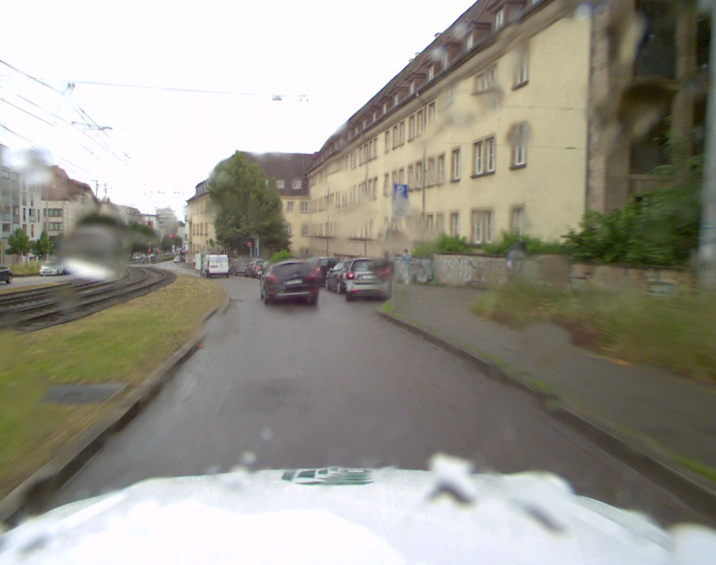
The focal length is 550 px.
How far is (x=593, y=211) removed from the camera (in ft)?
58.2

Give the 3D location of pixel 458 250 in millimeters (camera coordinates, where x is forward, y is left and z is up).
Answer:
(24346, -4295, 1415)

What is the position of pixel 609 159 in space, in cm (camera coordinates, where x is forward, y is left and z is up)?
(2105, -925, 454)

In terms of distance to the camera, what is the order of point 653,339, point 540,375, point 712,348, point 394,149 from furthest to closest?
point 394,149 → point 653,339 → point 712,348 → point 540,375

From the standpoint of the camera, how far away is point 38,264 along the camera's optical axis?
62494 millimetres

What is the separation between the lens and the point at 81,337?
9080 mm

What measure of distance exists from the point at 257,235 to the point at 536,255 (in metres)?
46.2

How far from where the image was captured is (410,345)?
9394 millimetres

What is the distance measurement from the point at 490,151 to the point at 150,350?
25.9 metres

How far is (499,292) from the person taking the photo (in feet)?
40.9

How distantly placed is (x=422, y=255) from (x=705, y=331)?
20.9 m

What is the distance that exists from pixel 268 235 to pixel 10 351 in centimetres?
5907

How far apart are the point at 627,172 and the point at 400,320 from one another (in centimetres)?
1370

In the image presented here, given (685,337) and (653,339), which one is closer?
(685,337)

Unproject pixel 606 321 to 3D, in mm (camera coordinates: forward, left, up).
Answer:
(8253, -3526, -532)

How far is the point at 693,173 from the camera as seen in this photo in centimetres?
2204

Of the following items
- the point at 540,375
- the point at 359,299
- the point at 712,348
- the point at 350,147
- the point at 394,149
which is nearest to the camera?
the point at 540,375

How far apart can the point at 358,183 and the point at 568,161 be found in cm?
3787

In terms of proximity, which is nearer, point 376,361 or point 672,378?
point 672,378

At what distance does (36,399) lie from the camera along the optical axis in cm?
530

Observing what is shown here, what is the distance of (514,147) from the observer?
27.7m

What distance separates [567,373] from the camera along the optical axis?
6328 mm

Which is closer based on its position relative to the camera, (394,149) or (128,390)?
(128,390)
